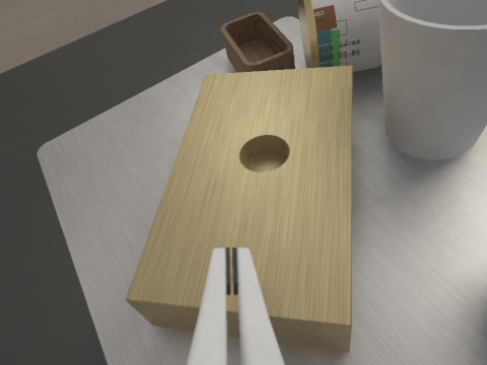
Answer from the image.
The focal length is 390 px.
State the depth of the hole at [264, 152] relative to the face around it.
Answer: 0.016m
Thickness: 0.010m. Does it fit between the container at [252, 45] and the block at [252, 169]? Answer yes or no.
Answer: Yes
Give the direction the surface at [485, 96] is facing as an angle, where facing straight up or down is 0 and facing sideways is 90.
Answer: 83 deg
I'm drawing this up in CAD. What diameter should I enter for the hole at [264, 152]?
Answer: 0.032m
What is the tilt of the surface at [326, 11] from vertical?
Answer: 50 deg
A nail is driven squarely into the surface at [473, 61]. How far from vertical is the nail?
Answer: 83 deg
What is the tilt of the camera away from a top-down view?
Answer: 40 deg
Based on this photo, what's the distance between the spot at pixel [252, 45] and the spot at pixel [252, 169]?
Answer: 0.181m
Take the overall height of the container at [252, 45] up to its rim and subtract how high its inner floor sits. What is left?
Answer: 0.026m
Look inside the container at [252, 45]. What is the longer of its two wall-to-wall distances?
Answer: 0.073m
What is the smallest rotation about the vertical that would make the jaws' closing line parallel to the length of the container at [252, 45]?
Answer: 72 deg
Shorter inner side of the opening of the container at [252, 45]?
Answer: 0.036m
